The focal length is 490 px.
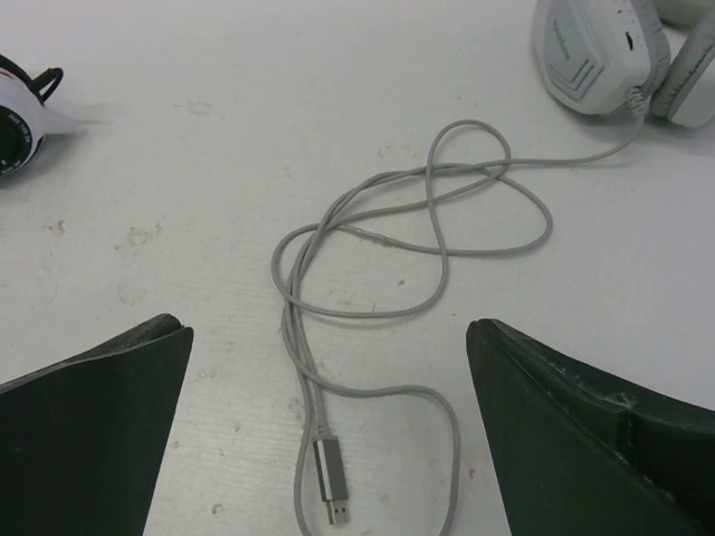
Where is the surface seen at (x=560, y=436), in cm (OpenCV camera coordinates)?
(3.8, 3.2, 9.2)

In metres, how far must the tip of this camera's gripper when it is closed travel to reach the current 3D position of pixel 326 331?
0.182

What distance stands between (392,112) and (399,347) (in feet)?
0.721

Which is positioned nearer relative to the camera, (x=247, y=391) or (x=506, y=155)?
(x=247, y=391)

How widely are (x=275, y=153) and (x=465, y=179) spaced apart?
0.159 m

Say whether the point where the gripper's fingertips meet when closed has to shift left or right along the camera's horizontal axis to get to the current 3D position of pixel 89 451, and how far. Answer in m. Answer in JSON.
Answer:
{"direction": "left", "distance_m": 0.041}

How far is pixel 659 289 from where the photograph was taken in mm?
345

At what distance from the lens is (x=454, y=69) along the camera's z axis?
18.13 inches

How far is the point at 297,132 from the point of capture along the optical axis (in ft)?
1.379

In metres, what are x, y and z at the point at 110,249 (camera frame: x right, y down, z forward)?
(-0.189, -0.014, 0.360)

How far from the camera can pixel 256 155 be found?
0.406 meters

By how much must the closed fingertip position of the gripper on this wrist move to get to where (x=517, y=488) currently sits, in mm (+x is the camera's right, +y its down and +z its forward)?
(47, 33, -36)

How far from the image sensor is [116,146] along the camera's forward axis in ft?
1.351

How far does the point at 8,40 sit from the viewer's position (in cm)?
48.6

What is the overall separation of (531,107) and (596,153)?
70 mm

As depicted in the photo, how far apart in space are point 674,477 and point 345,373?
0.260 m

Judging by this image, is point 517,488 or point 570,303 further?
point 570,303

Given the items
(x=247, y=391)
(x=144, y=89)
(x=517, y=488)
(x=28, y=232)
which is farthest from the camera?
(x=144, y=89)

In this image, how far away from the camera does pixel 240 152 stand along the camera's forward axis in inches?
16.07

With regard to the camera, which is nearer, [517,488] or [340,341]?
[517,488]

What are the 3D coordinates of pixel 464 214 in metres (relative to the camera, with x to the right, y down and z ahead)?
(0.081, -0.041, 0.377)

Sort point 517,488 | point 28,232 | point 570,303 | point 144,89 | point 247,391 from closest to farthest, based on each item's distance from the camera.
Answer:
point 517,488
point 247,391
point 570,303
point 28,232
point 144,89

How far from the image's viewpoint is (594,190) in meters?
0.389

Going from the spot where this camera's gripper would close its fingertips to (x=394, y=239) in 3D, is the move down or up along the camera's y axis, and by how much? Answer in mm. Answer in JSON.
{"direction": "up", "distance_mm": 39}

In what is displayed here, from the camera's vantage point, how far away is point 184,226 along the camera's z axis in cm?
37.0

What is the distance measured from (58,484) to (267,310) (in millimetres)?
257

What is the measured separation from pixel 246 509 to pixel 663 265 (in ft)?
1.071
